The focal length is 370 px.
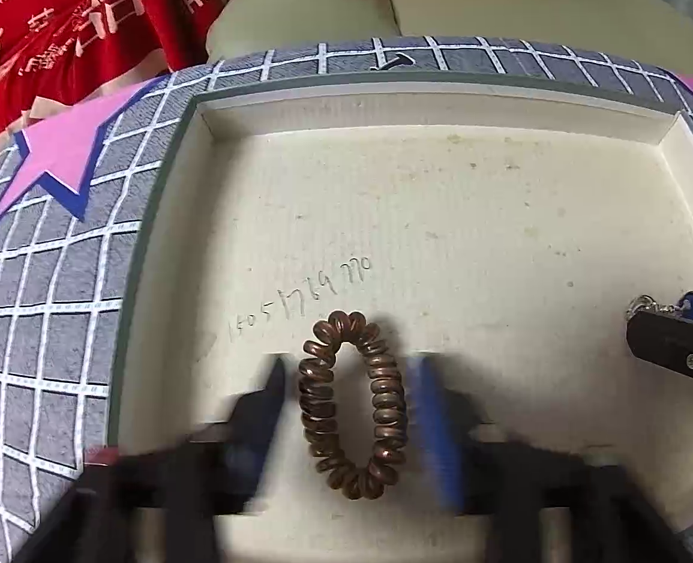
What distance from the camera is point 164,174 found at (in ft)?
0.462

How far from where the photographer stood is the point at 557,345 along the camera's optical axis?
0.414ft

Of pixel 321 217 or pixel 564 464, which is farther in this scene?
pixel 321 217

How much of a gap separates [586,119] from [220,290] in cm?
20.7

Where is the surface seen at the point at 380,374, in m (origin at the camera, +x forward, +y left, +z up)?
(0.118, -0.011, -0.030)

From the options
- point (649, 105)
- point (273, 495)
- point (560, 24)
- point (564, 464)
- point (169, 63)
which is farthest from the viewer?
point (169, 63)

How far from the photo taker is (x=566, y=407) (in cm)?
11.6

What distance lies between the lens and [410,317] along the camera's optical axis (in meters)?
0.136

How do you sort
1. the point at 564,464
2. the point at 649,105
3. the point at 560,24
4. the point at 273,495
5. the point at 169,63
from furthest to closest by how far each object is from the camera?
the point at 169,63 → the point at 560,24 → the point at 649,105 → the point at 273,495 → the point at 564,464

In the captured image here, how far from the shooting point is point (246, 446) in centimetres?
7.7

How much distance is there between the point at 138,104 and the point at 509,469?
0.298 m

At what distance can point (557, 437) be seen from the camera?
0.369 feet

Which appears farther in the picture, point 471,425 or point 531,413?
point 531,413

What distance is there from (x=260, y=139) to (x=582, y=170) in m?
0.171

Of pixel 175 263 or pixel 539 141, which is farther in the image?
pixel 539 141

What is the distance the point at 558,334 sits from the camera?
12.8 cm

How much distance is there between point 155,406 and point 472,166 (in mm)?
171

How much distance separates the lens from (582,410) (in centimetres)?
11.5

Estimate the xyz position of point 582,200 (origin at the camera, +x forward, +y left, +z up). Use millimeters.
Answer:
(152, -115, 39)

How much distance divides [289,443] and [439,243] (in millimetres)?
97

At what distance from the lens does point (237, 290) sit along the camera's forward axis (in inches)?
5.78

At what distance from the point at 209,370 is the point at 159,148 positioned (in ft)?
0.464

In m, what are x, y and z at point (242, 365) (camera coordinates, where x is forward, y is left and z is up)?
(0.134, 0.039, -0.032)
